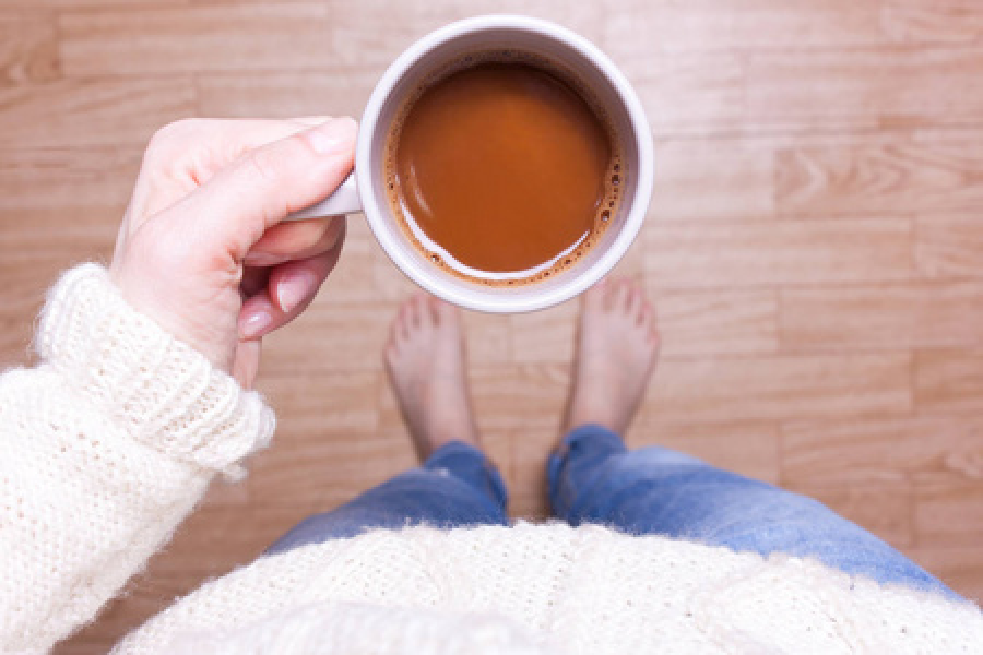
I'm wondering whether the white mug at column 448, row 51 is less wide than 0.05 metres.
No.

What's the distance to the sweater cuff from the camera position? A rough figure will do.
0.39 metres.

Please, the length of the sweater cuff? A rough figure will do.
0.09 metres.

